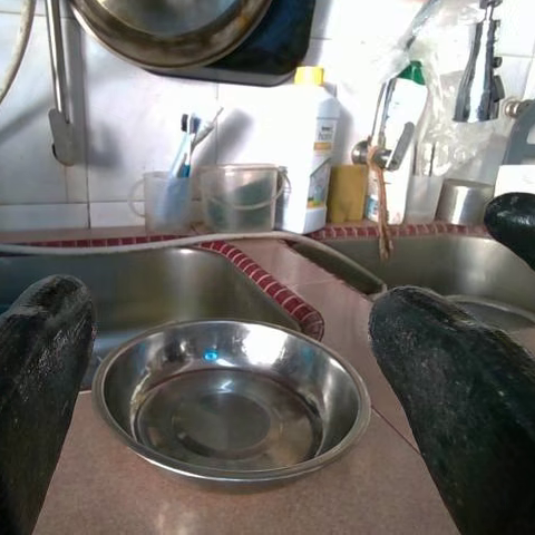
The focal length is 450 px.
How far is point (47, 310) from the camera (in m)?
0.082
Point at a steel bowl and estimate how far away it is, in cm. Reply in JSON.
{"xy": [226, 404], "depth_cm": 27.5}
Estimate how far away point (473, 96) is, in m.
0.553
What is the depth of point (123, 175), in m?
0.658
